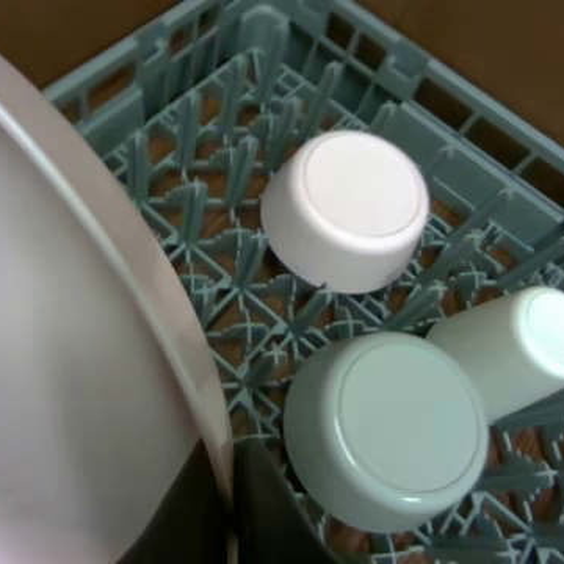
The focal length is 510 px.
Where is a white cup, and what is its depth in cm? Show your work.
Pixel: (347, 202)
Opposite edges: (309, 281), (380, 139)
Apparent span = √((380 − 309)² + (281 − 139)²) = 159 px
Physical span ≈ 11.3 cm
Distance = focal length × physical span ÷ apparent span = 510 × 11.3 ÷ 159 = 36.2 cm
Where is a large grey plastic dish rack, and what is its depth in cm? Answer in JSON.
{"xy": [293, 85], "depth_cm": 47.2}
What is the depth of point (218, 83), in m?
0.44
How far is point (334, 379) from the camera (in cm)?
28.1
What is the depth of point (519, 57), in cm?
36.2
